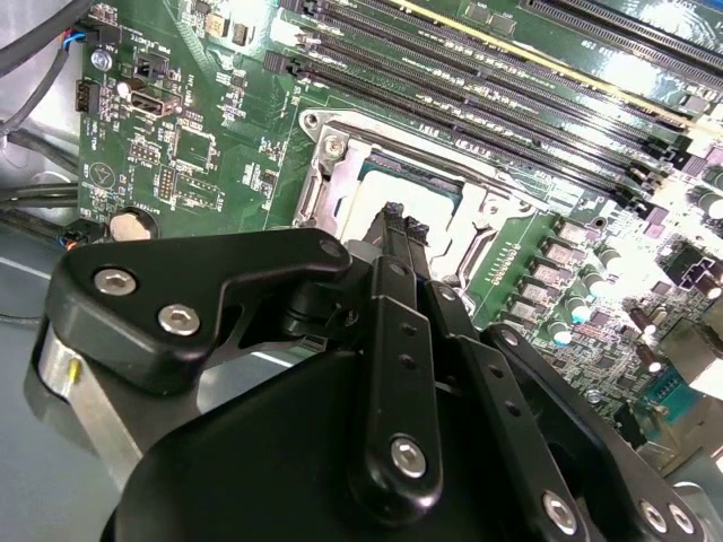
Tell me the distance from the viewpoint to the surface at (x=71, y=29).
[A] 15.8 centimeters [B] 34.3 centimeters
A
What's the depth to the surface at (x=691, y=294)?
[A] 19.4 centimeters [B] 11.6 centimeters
A
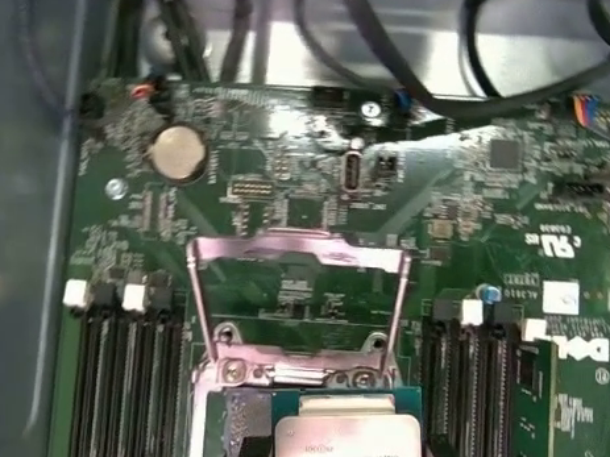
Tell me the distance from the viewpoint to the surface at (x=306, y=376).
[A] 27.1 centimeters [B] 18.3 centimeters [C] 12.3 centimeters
B
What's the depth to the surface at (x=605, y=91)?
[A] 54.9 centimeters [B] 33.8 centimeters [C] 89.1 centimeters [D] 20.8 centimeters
D
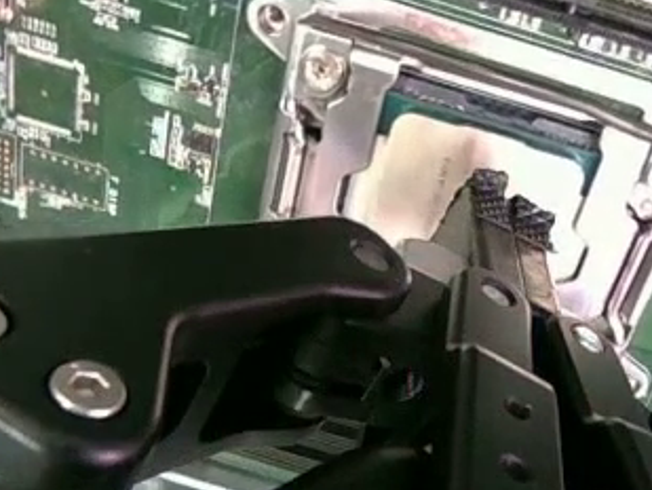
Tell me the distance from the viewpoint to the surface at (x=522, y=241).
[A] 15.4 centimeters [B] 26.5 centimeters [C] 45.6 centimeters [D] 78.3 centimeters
A
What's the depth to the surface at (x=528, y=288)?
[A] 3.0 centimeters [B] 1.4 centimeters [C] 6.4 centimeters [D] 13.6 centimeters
D
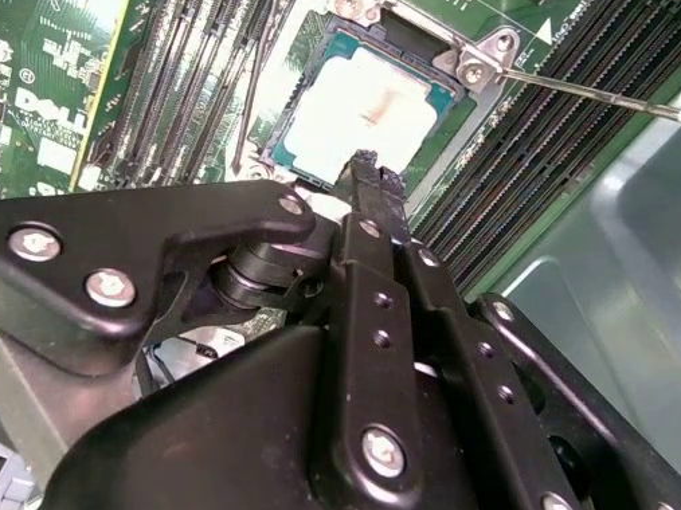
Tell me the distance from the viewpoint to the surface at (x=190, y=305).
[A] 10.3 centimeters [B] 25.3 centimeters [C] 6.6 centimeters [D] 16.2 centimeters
A
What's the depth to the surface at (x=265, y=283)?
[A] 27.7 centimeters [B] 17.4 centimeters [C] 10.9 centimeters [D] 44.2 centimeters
C
